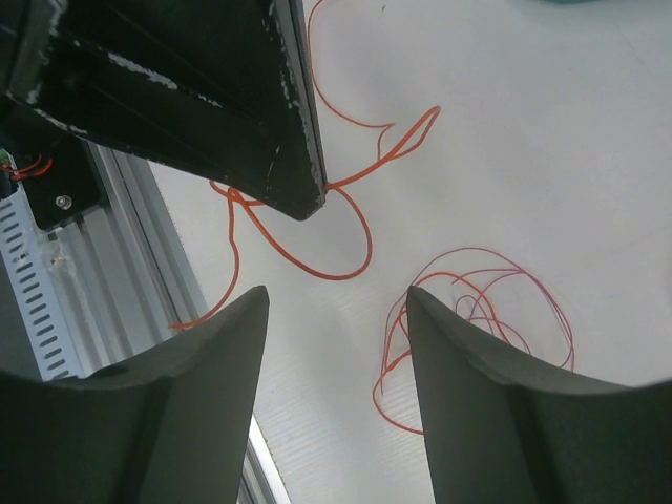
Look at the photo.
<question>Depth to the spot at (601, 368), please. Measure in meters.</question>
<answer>~0.33 meters.</answer>
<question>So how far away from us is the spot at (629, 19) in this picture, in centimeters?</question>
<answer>~37 centimeters.</answer>
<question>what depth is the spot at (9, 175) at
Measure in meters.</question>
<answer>~0.40 meters.</answer>
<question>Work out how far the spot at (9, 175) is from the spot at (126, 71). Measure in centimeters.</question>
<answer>~42 centimeters.</answer>
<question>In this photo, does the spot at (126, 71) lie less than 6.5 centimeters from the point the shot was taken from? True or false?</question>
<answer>False.</answer>
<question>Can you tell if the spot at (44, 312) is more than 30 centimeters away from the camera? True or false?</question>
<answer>True.</answer>
